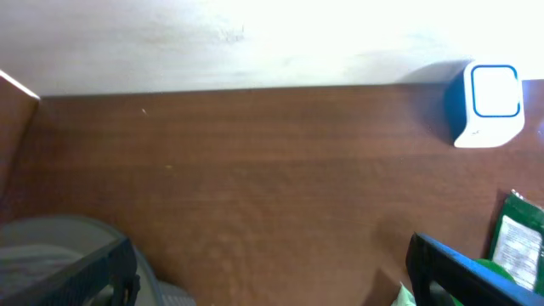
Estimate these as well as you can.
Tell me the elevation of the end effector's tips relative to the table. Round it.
34 centimeters.

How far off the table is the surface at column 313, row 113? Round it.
0 centimeters.

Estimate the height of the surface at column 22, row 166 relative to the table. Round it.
0 centimeters.

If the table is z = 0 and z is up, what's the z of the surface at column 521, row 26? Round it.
13 centimeters.

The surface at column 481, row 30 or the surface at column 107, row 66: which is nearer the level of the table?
The surface at column 107, row 66.

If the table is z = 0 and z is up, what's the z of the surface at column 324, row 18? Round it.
16 centimeters.

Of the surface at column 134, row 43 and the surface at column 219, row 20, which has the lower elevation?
The surface at column 134, row 43.

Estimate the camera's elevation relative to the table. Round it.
44 centimeters.

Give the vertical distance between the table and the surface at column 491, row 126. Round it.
6 centimeters.

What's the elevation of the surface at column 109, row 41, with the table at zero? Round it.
13 centimeters.

